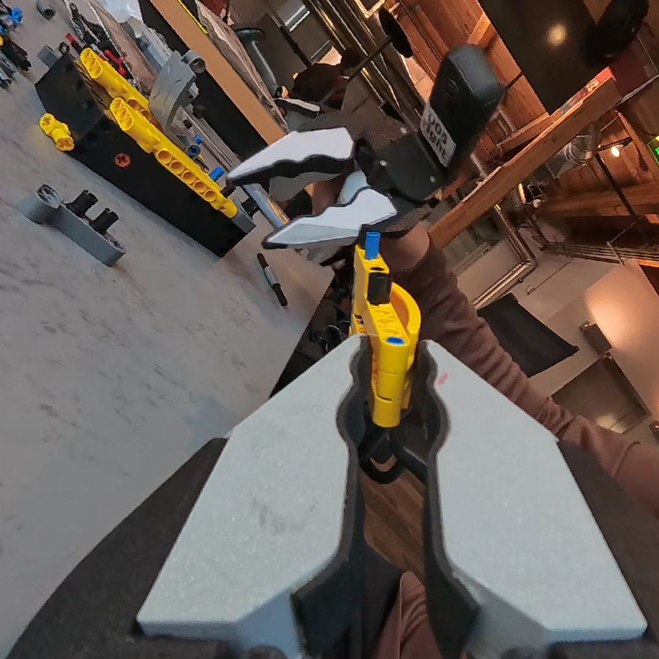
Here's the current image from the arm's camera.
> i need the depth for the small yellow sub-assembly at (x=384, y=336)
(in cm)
13.0 centimeters.
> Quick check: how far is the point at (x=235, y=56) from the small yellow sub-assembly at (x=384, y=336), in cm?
86.3 centimeters.
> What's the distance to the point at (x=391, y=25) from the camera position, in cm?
413.6 centimeters.
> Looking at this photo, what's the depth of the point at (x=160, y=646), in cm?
6.1 centimeters.
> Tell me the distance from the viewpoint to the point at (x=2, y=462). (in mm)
103 millimeters.
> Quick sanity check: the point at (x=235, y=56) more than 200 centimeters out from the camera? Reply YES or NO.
NO.
